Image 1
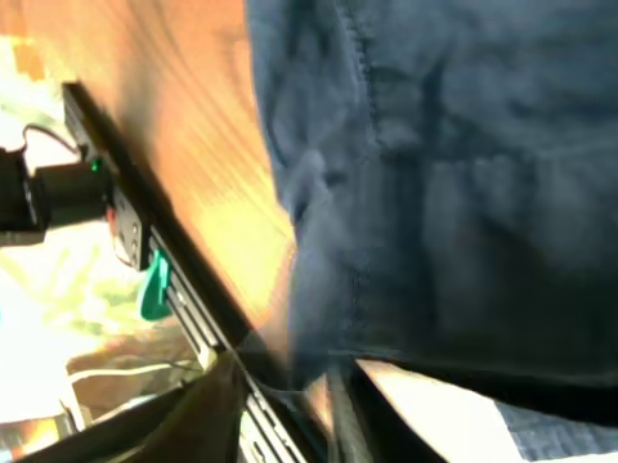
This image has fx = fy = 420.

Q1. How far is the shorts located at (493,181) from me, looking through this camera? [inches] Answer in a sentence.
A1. The shorts located at (493,181) sits 5.5 inches from the camera.

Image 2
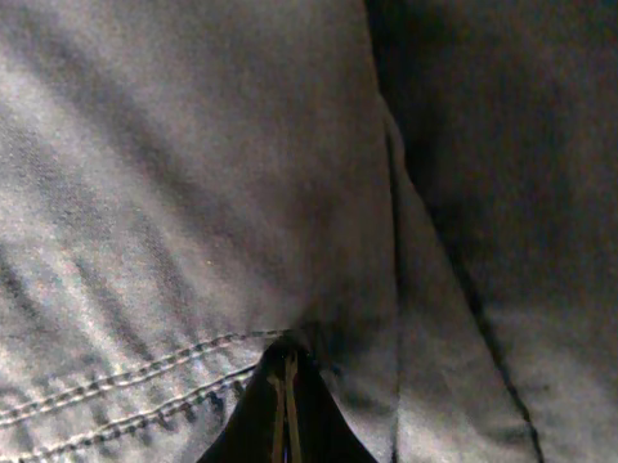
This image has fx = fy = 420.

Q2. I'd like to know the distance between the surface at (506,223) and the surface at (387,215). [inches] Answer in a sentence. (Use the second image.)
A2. The surface at (387,215) lies at a distance from the surface at (506,223) of about 1.0 inches.

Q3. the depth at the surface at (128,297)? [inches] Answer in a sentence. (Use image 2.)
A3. The camera is separated from the surface at (128,297) by 4.3 inches.

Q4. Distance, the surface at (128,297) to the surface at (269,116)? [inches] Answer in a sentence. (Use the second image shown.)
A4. The distance of the surface at (128,297) from the surface at (269,116) is about 2.4 inches.

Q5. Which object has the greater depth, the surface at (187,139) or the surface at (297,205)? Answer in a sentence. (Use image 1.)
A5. Of the surface at (187,139) and the surface at (297,205), the more distant from the viewpoint is the surface at (187,139).

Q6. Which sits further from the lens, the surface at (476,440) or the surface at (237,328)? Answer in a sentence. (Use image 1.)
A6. Of the surface at (237,328) and the surface at (476,440), the one with the larger depth is the surface at (237,328).

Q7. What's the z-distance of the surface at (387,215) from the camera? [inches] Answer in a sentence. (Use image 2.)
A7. Looking through the camera, the surface at (387,215) is about 3.8 inches away.

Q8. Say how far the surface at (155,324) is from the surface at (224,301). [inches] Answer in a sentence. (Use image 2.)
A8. A straight line from the surface at (155,324) to the surface at (224,301) would be 0.8 inches long.

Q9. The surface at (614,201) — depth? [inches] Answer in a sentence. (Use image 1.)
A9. The distance between the lens and the surface at (614,201) is 4.6 inches.

